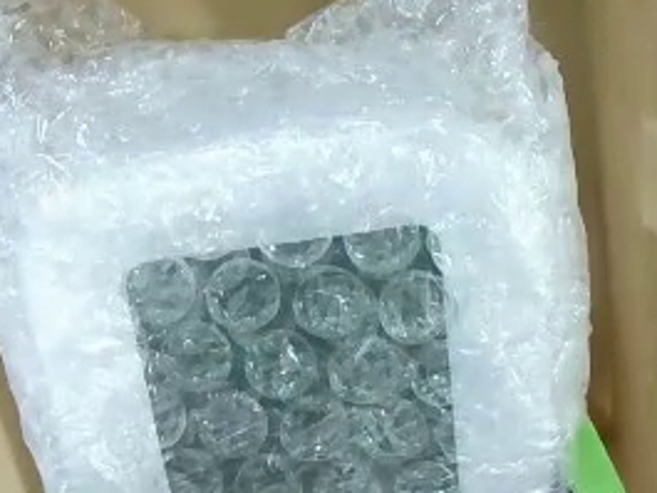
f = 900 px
Operator: what is distance of pixel [484, 278] to the camera
A rough figure will do.
Robot: Its depth is about 114 mm.
Operator: Tell me the distance from the viewpoint to pixel [16, 224]. A rough figure will do.
Robot: 108 mm, roughly.
Operator: Looking at this photo, what's the depth of pixel [551, 144]? A rough figure will do.
Robot: Roughly 119 mm.
Operator: Next, the distance between pixel [142, 92] and pixel [16, 224]. A rough figure will do.
Robot: My estimate is 23 mm.
Operator: Looking at this photo, what's the depth of pixel [308, 410]? A rough figure will do.
Robot: Looks like 118 mm.
